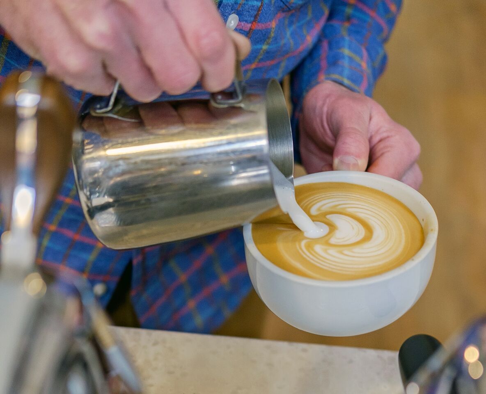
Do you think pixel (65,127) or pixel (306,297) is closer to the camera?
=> pixel (65,127)
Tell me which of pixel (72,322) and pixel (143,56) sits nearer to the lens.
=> pixel (72,322)
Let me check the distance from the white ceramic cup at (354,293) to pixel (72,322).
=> 0.170 m
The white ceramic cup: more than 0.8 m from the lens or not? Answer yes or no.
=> no
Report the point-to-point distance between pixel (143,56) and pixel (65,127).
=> 0.073 m
